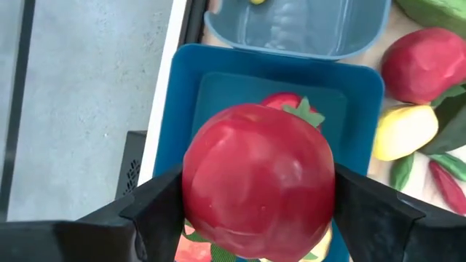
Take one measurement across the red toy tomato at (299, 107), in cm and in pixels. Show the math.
Real size ~ 5.1 cm
Edges: (271, 95), (324, 119)
Size in pixels = sqrt((324 - 271)**2 + (119 - 95)**2) = 58 px
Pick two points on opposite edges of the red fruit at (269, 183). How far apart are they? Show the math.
Real size ~ 5.7 cm
Edges: (182, 171), (333, 192)
Size in pixels = sqrt((333 - 182)**2 + (192 - 171)**2) = 152 px
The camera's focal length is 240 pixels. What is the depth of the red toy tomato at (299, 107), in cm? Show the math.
Depth = focal length * real size / size in pixels = 240 * 5.1 / 58 = 21.1 cm
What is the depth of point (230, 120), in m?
0.09
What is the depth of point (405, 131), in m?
0.21
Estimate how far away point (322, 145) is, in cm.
8.8
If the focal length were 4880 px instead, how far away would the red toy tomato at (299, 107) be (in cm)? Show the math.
Depth = focal length * real size / size in pixels = 4880 * 5.1 / 58 = 429.1 cm
